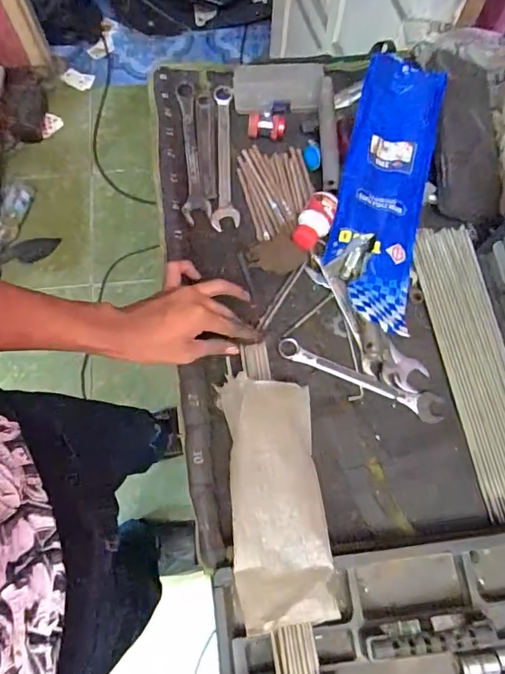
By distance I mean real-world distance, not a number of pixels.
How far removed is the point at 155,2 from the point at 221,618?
1.787 m

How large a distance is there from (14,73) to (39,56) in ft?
0.467

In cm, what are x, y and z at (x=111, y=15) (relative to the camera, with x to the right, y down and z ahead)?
(-48.7, -110.7, 163.0)

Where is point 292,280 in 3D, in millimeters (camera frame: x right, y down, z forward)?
(49, -70, 578)

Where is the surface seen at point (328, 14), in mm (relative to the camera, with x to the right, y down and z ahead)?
(163, -695, 1019)

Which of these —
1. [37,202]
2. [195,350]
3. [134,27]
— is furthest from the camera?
[134,27]

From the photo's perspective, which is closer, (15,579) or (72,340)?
(15,579)

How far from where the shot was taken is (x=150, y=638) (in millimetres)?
1171

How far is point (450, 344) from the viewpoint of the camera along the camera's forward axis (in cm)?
56.4

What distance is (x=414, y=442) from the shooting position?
518 millimetres

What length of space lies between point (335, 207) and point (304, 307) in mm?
125

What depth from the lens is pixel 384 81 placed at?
583 mm

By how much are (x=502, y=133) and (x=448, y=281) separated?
21.4cm

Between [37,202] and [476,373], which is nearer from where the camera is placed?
[476,373]

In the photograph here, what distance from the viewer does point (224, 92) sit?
2.149 ft

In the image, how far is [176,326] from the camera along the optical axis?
0.461m

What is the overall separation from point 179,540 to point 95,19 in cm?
160.8

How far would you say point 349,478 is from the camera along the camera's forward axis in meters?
0.507

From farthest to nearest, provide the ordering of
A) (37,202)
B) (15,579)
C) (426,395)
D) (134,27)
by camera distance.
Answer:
(134,27)
(37,202)
(426,395)
(15,579)

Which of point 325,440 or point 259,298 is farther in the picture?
point 259,298

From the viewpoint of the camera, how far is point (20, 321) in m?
0.409

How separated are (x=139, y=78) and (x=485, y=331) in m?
1.456

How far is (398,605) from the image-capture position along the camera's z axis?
47.6cm
